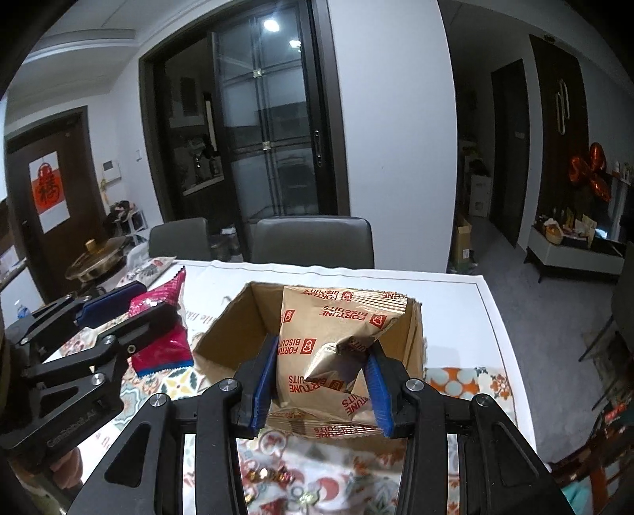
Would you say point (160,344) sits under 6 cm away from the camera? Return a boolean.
false

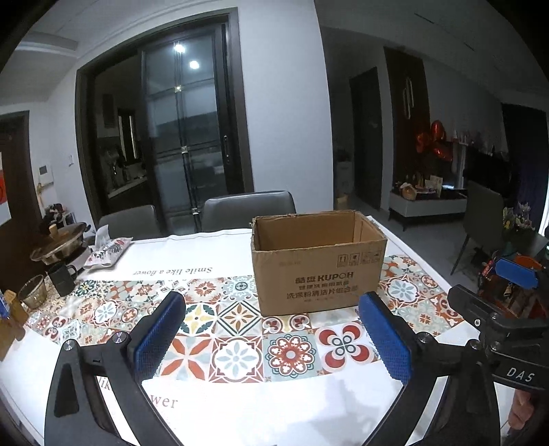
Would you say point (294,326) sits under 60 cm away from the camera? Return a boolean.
true

